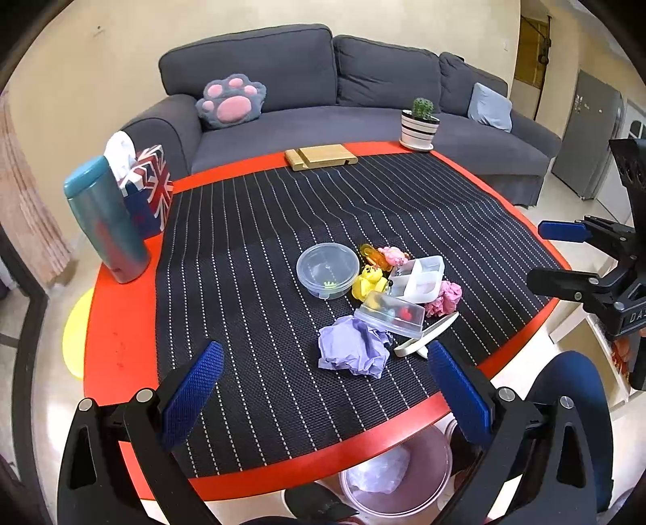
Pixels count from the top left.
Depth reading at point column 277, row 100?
876 mm

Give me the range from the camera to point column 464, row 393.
73 mm

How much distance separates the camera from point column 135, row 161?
286 mm

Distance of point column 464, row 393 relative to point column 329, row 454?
125 mm

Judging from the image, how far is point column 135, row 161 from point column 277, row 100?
826 mm

